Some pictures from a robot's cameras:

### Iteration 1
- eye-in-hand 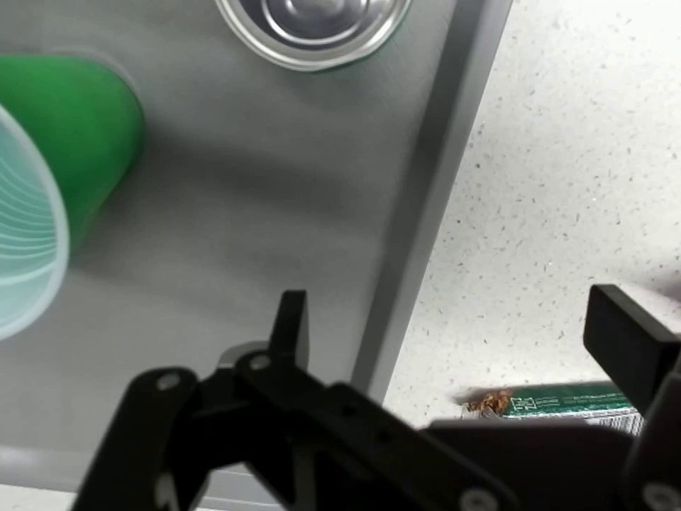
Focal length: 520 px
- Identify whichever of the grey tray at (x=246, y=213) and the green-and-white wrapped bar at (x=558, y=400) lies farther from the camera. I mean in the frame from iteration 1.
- the green-and-white wrapped bar

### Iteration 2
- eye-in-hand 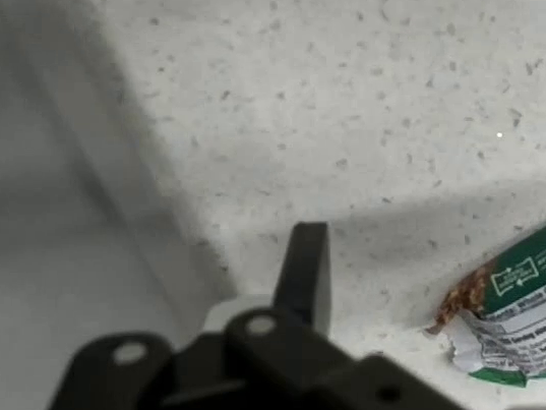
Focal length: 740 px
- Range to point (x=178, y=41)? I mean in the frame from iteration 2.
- 7.9 inches
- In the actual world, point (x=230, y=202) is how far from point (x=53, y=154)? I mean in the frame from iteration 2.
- 2.0 inches
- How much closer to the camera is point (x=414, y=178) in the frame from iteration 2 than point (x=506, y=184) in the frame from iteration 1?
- 2.0 inches
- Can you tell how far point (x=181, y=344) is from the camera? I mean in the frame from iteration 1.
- 12.3 inches
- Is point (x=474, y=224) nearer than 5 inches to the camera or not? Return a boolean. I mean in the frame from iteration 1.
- false
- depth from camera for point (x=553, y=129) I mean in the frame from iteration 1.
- 10.1 inches
